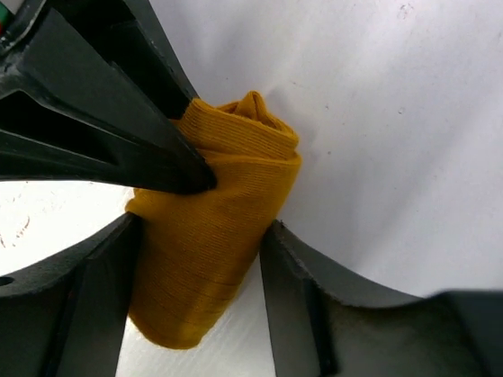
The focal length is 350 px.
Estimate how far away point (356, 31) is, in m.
0.139
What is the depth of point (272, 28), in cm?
14.7
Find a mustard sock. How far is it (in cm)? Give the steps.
Position in the image: (202, 238)
Opposite edges: (138, 329), (262, 99)
Size in the image = sqrt((262 - 138)^2 + (329 - 99)^2) = 261 px
True size: about 10.1 cm
Distance from the camera = focal length * true size / size in the image = 350 * 10.1 / 261 = 13.5 cm
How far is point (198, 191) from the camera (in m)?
0.124
